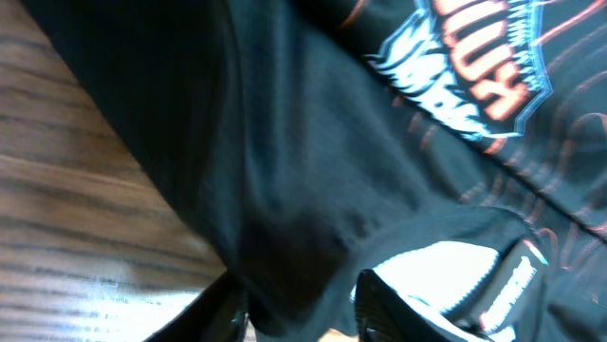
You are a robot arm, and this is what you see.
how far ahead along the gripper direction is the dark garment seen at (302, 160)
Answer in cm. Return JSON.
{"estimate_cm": 1.4}
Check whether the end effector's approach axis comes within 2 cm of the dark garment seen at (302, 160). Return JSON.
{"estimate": false}
